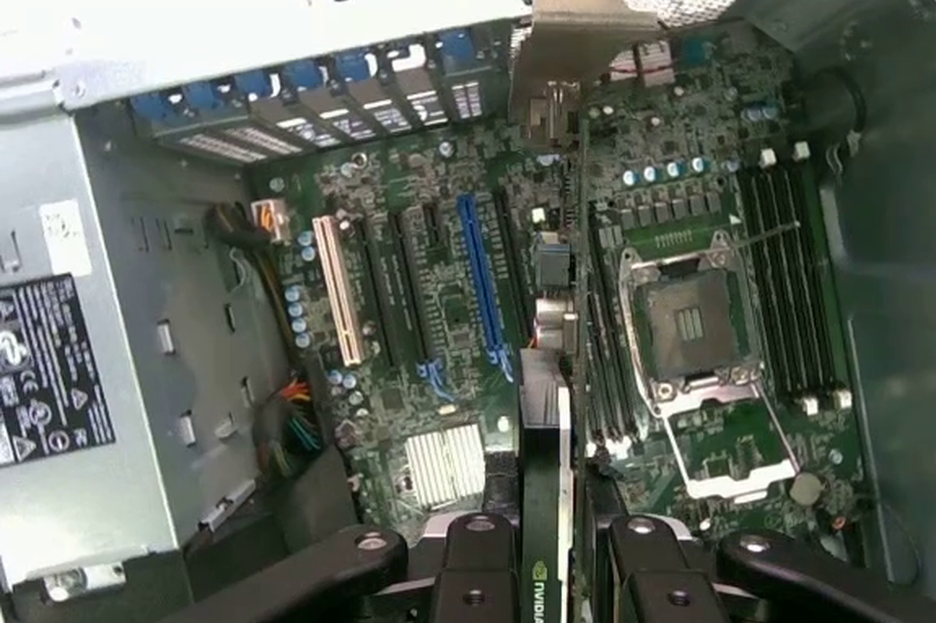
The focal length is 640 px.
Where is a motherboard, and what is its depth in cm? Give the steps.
Position in the image: (425, 239)
Opposite edges: (326, 379), (827, 263)
Size in pixels = sqrt((827 - 326)^2 + (379 - 263)^2) = 514 px
True size ≈ 30.5 cm
Distance = focal length * true size / size in pixels = 640 * 30.5 / 514 = 38.0 cm
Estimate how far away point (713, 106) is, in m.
0.38
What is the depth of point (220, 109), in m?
0.26
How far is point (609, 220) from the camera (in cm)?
37.9
